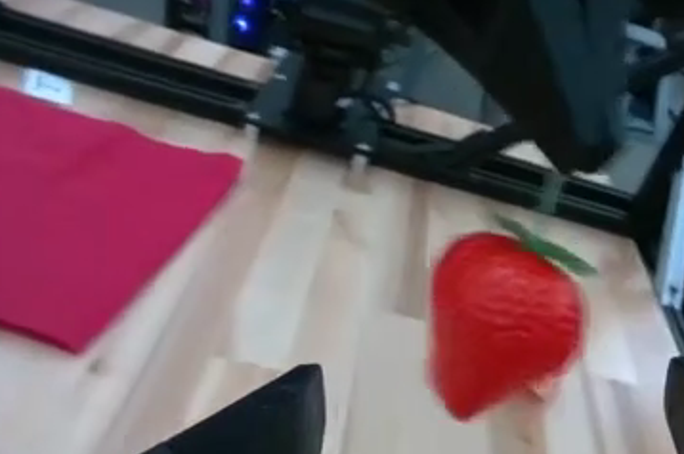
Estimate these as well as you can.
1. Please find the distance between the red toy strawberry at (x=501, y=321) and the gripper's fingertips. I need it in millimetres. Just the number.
12
